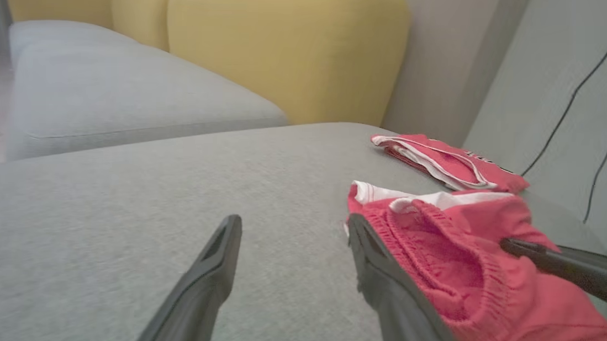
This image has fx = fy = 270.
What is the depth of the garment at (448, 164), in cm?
37.3
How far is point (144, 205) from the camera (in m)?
0.21
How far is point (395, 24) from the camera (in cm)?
68.2
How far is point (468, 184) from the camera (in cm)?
31.2
